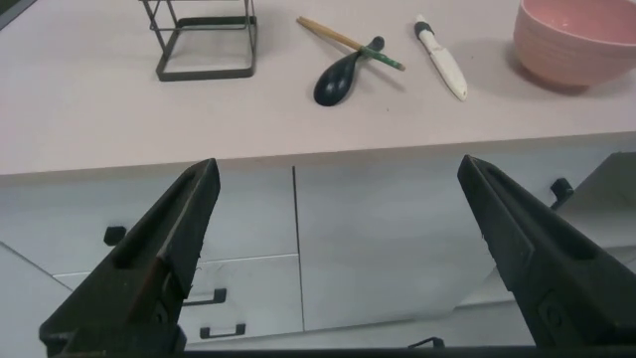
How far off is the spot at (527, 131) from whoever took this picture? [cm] roughly 34.0 cm
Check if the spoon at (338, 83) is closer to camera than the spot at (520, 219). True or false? false
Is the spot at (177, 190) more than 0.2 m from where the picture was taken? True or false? false
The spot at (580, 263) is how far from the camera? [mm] roughly 75 mm
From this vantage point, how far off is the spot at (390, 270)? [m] roughly 0.608 m
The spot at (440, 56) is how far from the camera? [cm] roughly 42.1 cm
